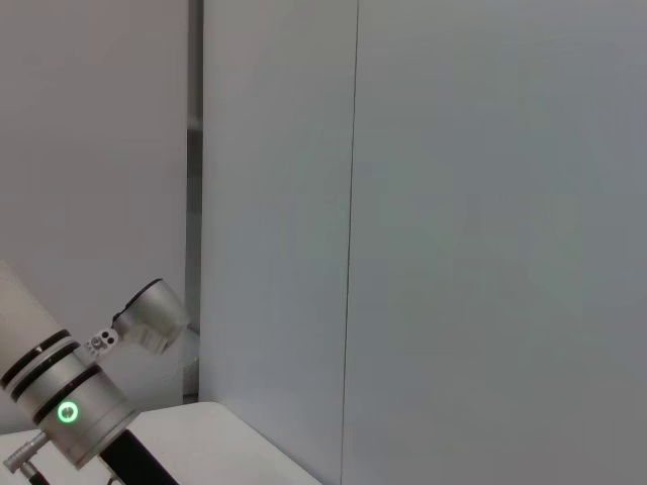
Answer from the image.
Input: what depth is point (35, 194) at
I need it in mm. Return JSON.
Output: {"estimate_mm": 791}
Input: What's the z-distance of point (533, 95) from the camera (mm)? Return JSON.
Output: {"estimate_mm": 437}
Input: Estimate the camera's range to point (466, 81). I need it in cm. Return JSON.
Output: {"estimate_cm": 48.7}
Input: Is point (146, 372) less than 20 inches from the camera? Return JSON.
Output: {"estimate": false}
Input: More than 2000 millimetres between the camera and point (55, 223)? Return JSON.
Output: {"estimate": false}
